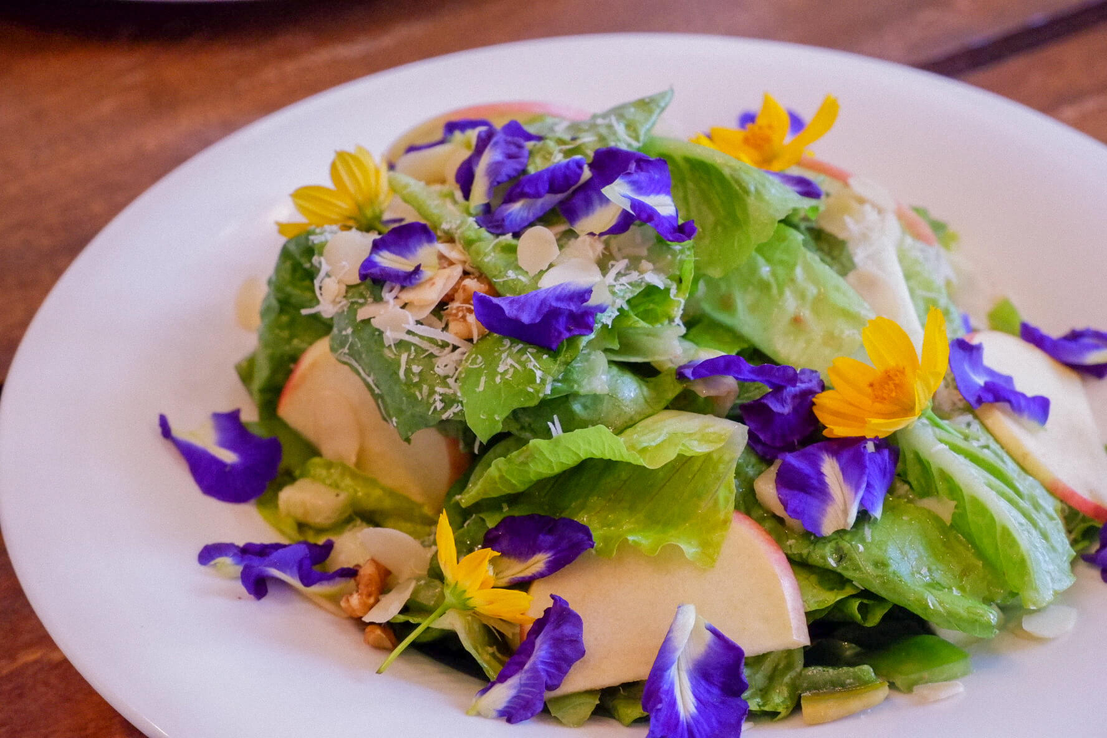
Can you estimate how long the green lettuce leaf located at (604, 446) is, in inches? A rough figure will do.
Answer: 3 in
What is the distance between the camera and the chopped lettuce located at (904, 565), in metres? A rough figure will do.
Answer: 0.27 m
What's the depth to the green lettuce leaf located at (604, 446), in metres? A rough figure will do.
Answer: 0.26 m
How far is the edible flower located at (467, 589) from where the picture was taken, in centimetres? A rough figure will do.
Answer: 26 cm
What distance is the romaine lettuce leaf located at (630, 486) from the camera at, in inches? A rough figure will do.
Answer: 11 in
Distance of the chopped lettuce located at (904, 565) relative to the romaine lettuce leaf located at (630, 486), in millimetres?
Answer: 65 mm
